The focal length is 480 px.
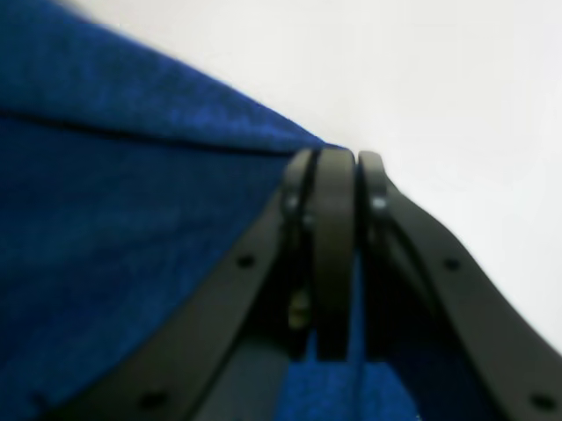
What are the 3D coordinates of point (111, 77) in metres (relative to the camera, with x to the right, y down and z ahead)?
(-0.044, -0.035, 0.135)

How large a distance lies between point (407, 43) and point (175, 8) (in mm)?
66

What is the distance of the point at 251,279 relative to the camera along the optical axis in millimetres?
80

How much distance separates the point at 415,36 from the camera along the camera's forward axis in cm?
14.0

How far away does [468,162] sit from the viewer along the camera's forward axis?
0.144 m

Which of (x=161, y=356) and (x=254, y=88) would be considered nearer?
(x=161, y=356)

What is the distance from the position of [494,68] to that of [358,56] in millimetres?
41

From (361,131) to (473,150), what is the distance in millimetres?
36

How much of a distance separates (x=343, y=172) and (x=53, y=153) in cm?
8.4

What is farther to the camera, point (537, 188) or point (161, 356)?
point (537, 188)

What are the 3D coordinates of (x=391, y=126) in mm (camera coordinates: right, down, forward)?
(34, -25, 144)

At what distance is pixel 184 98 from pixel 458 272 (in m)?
0.090

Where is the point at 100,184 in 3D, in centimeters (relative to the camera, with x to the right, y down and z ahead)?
(-4.8, -0.7, 14.0)

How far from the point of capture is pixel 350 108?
14.3 centimetres

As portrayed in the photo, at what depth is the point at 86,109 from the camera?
0.137 m

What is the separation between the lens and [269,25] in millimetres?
141

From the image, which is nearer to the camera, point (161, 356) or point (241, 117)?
point (161, 356)

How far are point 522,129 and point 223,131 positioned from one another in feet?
0.296

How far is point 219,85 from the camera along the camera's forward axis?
140 mm

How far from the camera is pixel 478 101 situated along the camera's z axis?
0.141m

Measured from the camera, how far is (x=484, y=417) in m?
0.057
